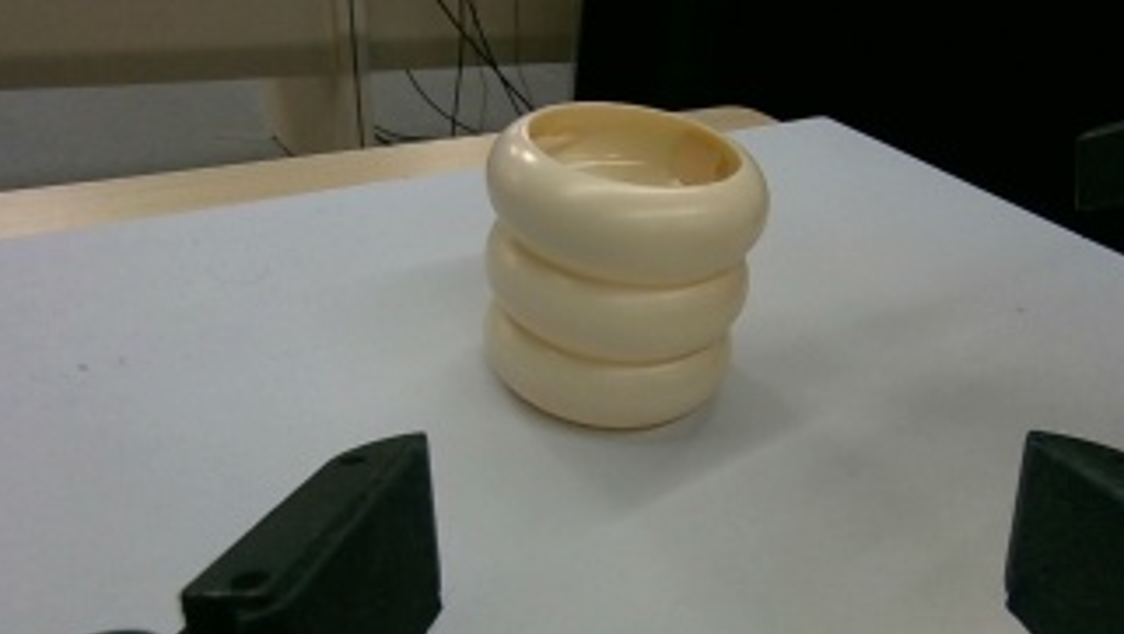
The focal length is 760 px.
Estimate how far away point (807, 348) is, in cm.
38.5
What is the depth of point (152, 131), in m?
1.526
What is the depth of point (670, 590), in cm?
25.2
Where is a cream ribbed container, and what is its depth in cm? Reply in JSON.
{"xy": [625, 187], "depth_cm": 25.0}
